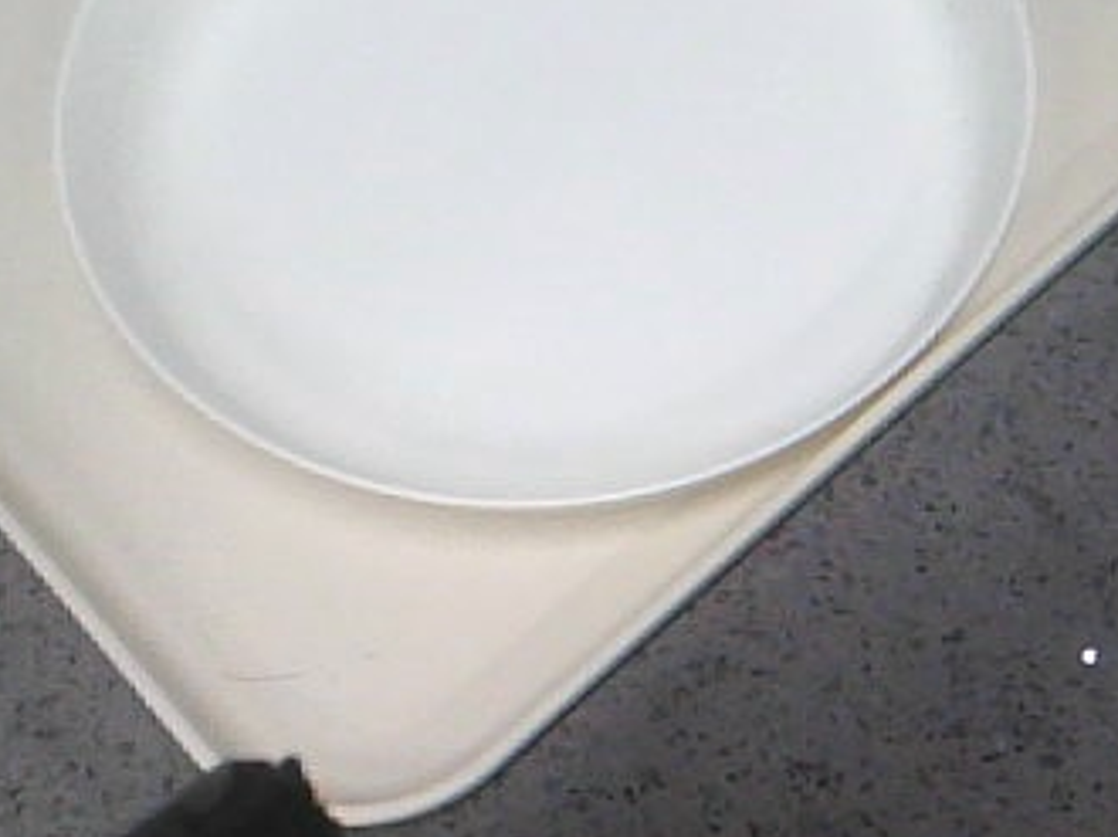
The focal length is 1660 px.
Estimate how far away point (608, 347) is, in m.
0.312
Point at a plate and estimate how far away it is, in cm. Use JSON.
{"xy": [540, 133], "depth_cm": 33.4}
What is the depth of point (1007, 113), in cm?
31.8
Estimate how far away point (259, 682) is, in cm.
28.7
